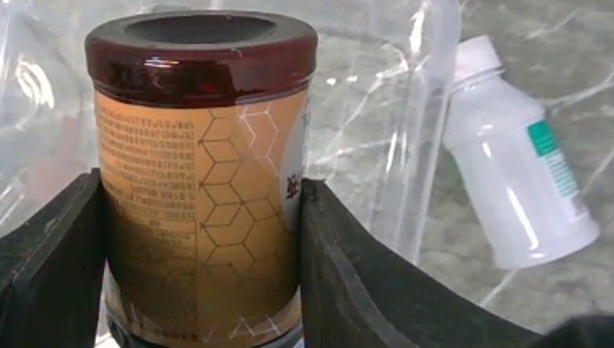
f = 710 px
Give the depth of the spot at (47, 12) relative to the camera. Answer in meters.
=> 0.266 m
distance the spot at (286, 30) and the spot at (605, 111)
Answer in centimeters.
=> 26.3 cm
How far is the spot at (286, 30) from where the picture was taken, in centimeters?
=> 12.8 cm
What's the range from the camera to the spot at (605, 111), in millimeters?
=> 348 mm
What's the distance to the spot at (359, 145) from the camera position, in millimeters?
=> 358 mm
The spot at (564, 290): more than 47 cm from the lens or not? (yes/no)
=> no
